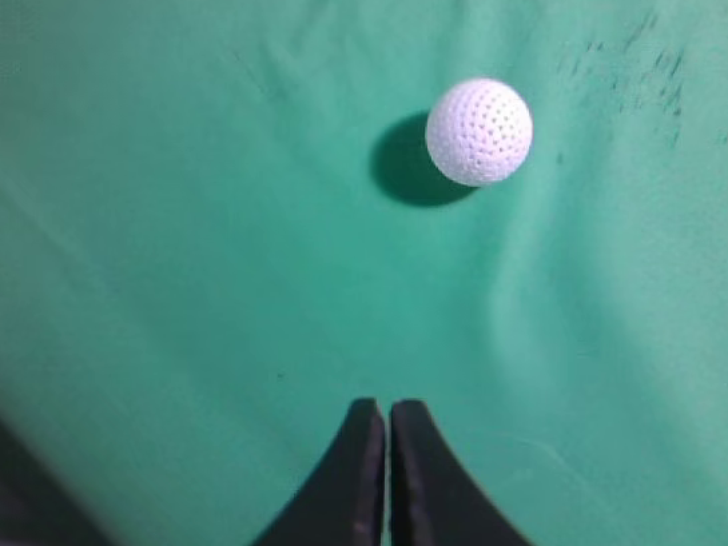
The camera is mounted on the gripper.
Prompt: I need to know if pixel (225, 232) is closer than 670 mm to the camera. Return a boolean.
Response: true

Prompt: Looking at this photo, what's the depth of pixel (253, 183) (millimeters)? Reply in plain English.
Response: Approximately 284 mm.

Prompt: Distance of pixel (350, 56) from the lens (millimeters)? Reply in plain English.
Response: Close to 286 mm.

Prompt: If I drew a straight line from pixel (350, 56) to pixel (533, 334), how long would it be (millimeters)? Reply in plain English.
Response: That's roughly 143 mm.

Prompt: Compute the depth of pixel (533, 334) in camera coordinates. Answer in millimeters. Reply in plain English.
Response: Around 266 mm.

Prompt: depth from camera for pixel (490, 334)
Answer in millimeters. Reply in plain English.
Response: Close to 268 mm.

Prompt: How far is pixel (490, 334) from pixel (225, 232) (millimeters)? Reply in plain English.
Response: I get 120 mm.

